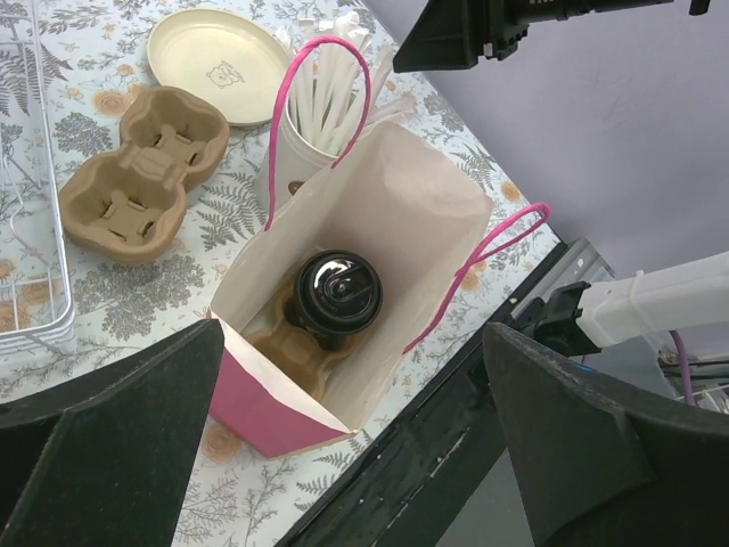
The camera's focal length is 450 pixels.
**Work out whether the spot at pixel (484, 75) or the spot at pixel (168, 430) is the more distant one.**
spot at pixel (484, 75)

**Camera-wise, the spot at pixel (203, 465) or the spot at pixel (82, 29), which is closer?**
spot at pixel (203, 465)

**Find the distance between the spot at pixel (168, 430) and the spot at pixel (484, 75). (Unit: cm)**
81.6

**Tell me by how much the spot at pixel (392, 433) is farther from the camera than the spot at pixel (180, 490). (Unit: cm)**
42.1

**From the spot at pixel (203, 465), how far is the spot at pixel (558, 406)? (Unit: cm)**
43.1

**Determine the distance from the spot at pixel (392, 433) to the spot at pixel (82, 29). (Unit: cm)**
64.6

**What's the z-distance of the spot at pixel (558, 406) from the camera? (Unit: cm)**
9.5

